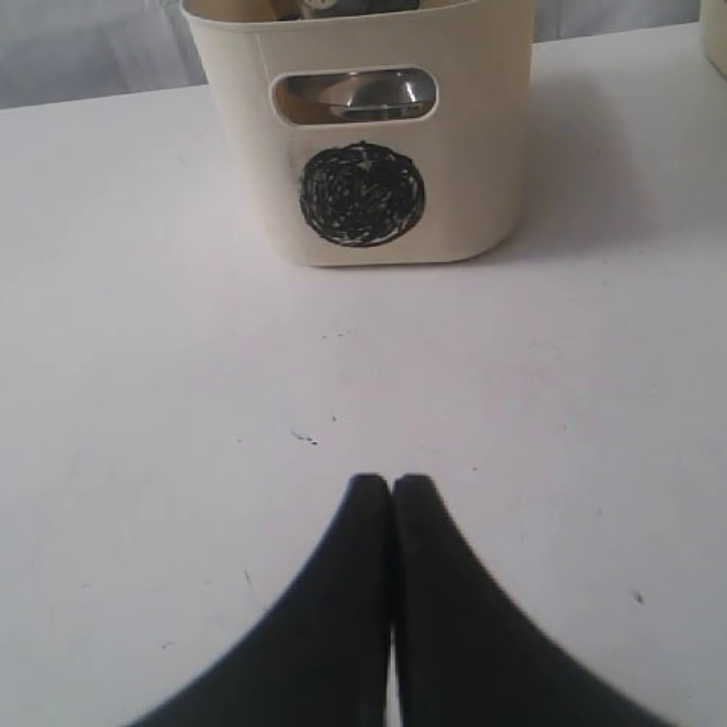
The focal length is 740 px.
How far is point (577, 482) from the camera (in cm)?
29.6
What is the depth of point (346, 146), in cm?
37.1
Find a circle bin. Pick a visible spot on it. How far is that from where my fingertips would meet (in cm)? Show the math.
Where the fingertips would meet: at (390, 528), depth: about 12.0 cm
Circle bin: at (377, 127), depth: about 36.2 cm
Ahead = object depth - fingertip depth = 36.2 - 12.0 = 24.2 cm
Right of the fingertips: about -0.3 cm
Down from the fingertips: about -13.0 cm
Distance = sqrt(ahead^2 + right^2 + down^2) = sqrt(24.2^2 + (-0.3)^2 + (-13.0)^2) = 27.5 cm
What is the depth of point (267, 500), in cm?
30.7
